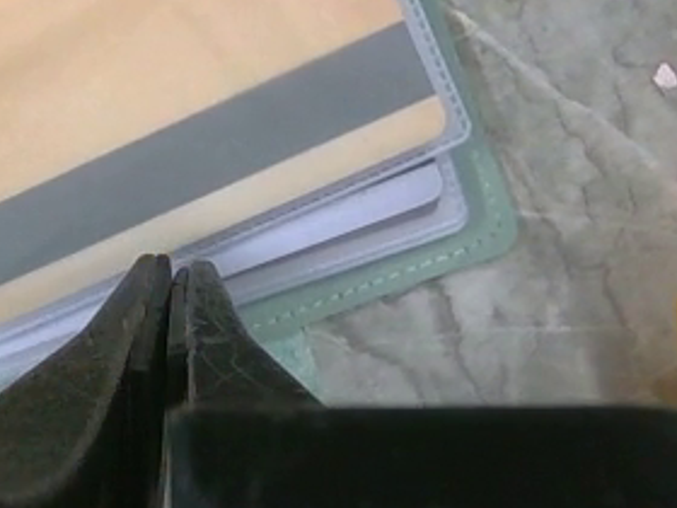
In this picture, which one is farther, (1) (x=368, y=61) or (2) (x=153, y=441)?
(1) (x=368, y=61)

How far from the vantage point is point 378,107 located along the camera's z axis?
0.496 ft

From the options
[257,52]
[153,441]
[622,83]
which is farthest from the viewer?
[622,83]

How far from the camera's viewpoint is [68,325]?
16.1 centimetres

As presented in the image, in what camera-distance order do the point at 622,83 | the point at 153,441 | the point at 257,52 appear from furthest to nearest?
the point at 622,83, the point at 257,52, the point at 153,441

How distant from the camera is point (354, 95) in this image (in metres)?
0.150

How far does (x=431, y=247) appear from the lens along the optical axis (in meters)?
0.172

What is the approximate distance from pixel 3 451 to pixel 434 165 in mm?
97

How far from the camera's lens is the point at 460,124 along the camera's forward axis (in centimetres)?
15.3

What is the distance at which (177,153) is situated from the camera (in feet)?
0.498

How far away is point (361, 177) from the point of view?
15.4 centimetres

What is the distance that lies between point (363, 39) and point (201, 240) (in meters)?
0.042

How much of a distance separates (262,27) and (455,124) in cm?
3.4

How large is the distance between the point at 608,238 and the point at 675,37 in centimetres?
3.7

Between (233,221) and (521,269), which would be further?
(521,269)

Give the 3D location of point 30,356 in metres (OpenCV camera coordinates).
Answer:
(-0.054, 0.018, 0.164)

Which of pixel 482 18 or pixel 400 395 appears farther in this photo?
pixel 400 395

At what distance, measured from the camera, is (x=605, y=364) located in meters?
0.185

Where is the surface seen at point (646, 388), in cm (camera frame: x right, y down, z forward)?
(5.6, 2.4, 18.8)

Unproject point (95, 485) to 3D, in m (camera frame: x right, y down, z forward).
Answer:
(-0.016, 0.015, 0.061)

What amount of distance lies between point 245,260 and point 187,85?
1.21 inches

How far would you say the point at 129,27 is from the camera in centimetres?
14.7

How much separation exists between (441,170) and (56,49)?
0.215 feet
